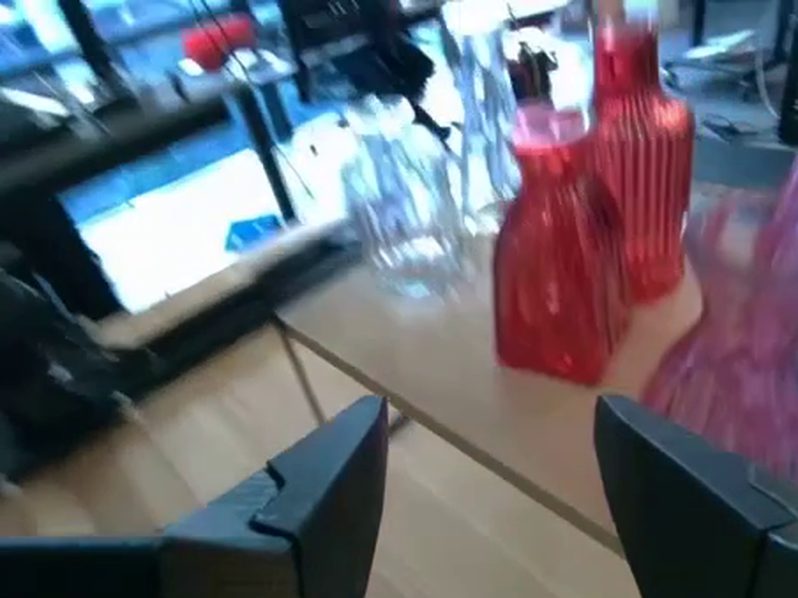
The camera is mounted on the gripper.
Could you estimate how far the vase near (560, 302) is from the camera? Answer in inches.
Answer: around 9.2 inches
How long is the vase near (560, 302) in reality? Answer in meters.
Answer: around 0.110 meters
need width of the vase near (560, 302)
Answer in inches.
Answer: around 1.9 inches
